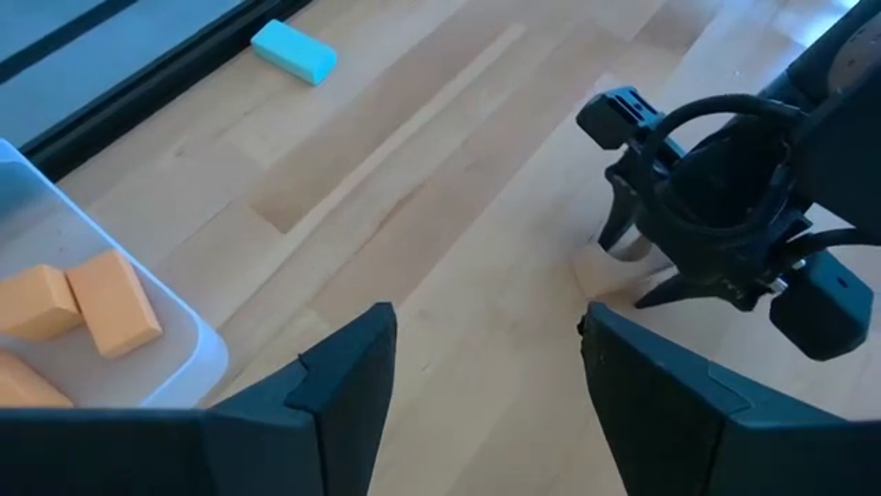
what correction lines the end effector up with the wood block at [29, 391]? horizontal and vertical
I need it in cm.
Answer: 22.3 left, 8.8 down
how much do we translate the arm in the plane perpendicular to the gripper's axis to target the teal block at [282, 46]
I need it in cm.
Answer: 14.1 left, 9.0 up
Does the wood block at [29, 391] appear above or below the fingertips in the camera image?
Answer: below
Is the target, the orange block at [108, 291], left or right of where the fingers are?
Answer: left
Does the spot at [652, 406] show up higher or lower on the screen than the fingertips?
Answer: lower
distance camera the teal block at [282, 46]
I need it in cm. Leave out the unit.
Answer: 35.5
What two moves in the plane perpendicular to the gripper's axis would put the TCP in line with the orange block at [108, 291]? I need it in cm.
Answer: 20.8 left, 5.4 down
